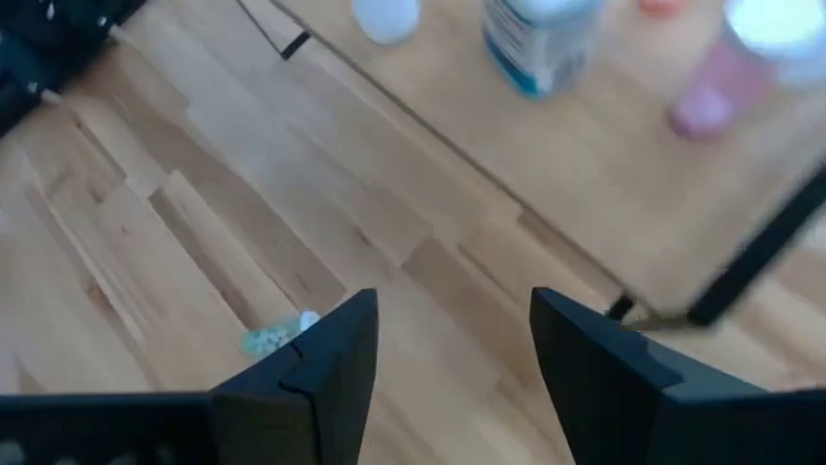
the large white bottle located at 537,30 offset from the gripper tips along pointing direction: 0.082 m.
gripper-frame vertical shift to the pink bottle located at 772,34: 0.068 m up.
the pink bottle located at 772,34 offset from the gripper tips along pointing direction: 0.046 m.
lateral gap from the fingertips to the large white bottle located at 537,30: 0.034 m to the right.
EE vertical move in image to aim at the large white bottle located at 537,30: Up.
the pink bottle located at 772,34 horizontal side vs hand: Right.
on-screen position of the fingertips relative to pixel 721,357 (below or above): Above.
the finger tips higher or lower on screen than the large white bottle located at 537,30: Lower.
